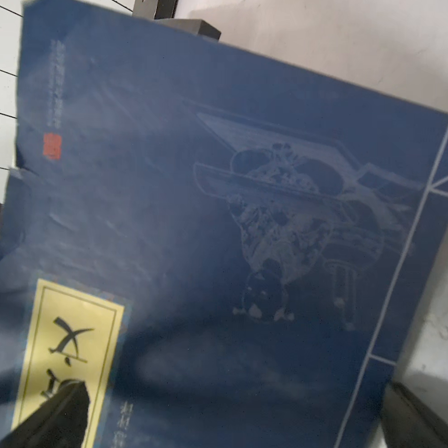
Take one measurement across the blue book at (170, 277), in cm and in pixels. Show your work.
Physical size ≈ 12.5 cm
Opposite edges: (0, 225), (401, 348)
Size in pixels = √((401 − 0)² + (348 − 225)²) = 419 px
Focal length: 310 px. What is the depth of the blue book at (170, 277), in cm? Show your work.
Depth = focal length × physical size ÷ size in pixels = 310 × 12.5 ÷ 419 = 9.2 cm
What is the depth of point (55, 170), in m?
0.089
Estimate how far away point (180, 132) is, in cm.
8.6
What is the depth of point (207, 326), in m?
0.094
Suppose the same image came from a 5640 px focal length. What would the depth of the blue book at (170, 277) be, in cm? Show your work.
Depth = focal length × physical size ÷ size in pixels = 5640 × 12.5 ÷ 419 = 168.3 cm
